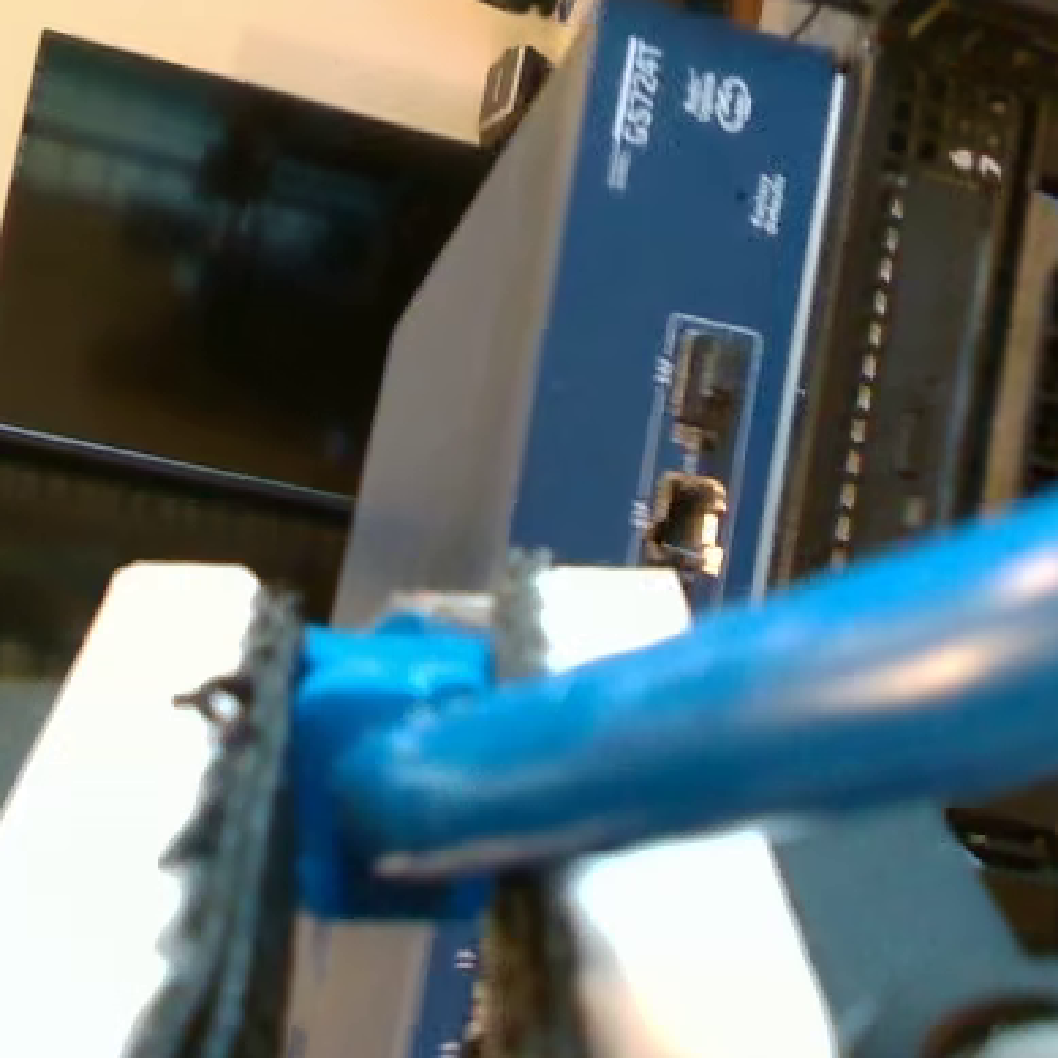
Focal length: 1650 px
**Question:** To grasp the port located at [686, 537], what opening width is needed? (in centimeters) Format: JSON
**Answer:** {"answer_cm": 1.2}

